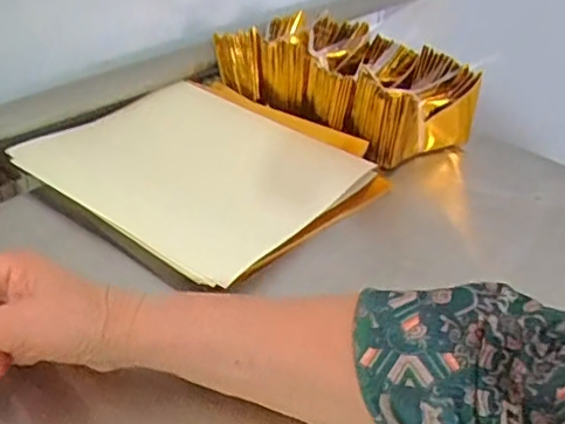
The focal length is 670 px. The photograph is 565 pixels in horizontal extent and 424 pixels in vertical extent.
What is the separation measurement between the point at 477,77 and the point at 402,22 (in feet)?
1.381

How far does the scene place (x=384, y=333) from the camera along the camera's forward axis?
0.362 meters

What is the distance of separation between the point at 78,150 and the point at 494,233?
35.8 centimetres

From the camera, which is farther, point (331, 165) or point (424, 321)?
point (331, 165)

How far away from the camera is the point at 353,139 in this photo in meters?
0.618

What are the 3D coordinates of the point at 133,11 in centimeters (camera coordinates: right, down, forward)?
(-15.4, -20.9, 69.0)

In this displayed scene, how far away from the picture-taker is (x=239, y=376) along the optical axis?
0.381 metres

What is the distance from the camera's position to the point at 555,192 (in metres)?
0.590

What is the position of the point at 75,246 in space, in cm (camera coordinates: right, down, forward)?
(-16.6, 2.8, 53.0)

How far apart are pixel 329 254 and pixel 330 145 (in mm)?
139

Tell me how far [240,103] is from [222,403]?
36.4cm

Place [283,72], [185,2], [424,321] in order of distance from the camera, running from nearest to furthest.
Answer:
[424,321]
[283,72]
[185,2]

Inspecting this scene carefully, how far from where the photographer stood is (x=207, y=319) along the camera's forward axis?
37.5 cm

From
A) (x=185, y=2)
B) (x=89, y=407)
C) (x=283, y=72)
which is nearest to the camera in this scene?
(x=89, y=407)

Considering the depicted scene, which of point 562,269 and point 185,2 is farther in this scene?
point 185,2

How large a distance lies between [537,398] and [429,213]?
0.266 m

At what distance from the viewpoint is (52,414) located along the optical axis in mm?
418

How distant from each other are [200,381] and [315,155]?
0.281 m

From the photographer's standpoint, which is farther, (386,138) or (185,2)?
(185,2)

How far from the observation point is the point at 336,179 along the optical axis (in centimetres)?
59.9

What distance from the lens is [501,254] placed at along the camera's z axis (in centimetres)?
54.1

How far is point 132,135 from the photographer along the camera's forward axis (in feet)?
1.949

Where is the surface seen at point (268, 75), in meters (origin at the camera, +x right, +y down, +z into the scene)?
(-0.014, -0.139, 0.682)
